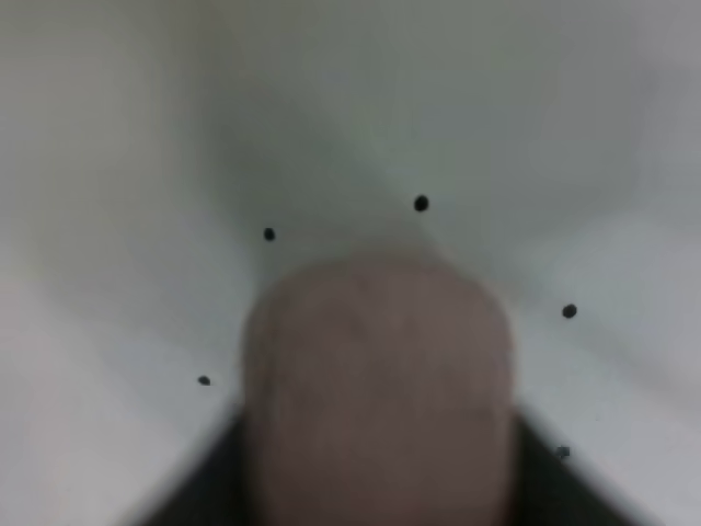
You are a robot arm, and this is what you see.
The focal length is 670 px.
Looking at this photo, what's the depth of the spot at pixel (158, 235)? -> 15.0 centimetres from the camera.
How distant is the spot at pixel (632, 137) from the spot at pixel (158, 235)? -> That's roughly 10.4 centimetres.
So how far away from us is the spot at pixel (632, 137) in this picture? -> 13.9 centimetres from the camera.
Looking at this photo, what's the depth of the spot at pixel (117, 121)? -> Looks like 14.4 centimetres.
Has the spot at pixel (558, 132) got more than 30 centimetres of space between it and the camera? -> no
